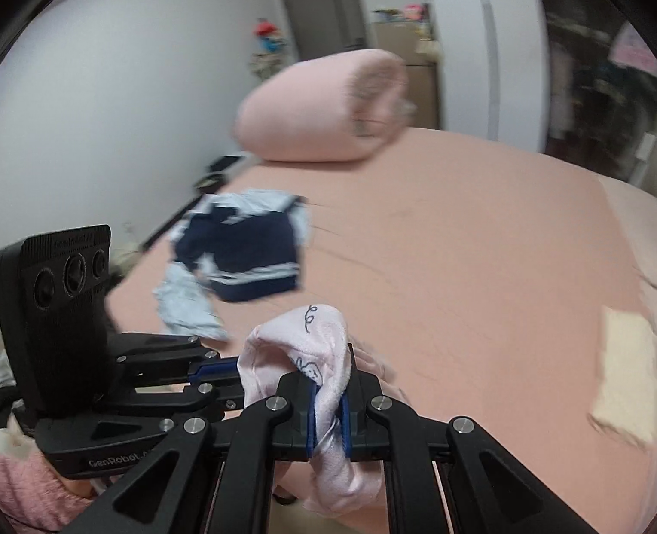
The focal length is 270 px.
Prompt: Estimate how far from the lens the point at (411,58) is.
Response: Close to 131.4 centimetres.

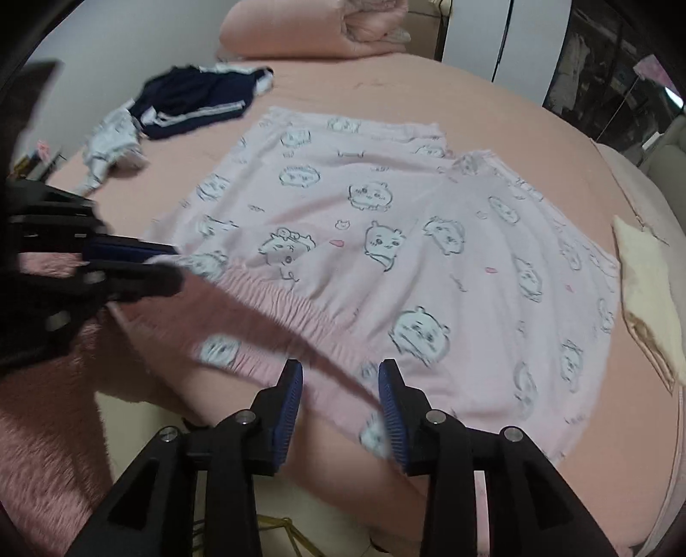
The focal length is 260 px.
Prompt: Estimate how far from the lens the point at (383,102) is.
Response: Close to 37.9 centimetres.

